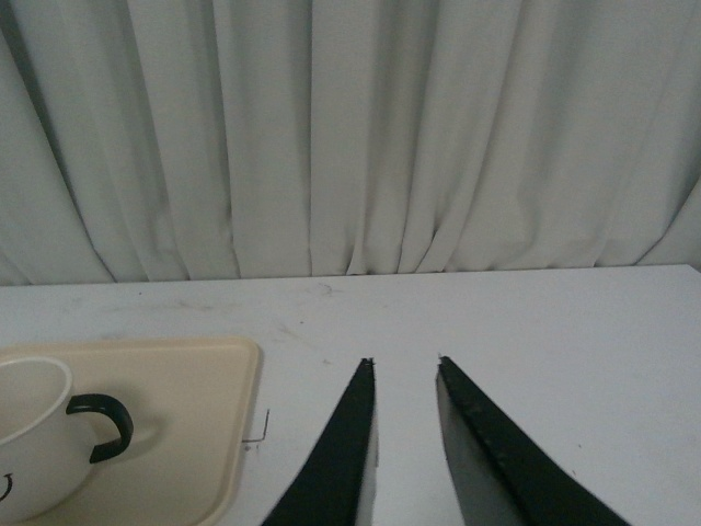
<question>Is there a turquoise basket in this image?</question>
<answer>no</answer>
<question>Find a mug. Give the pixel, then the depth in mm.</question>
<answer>(34, 438), 286 millimeters</answer>
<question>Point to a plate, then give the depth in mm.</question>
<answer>(207, 438), 391 millimeters</answer>
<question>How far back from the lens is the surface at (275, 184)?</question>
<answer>533 millimeters</answer>
